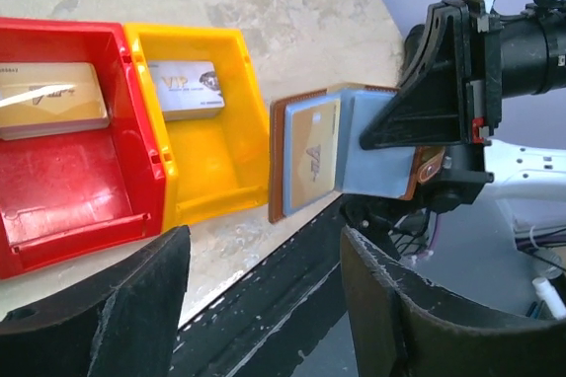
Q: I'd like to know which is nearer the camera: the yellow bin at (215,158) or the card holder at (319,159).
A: The card holder is closest.
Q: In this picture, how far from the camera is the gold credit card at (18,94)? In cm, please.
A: I'd say 30.5 cm.
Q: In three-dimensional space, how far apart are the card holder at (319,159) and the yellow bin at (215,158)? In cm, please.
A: My estimate is 15.0 cm.
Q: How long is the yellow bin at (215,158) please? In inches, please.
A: Roughly 7.1 in at its longest.
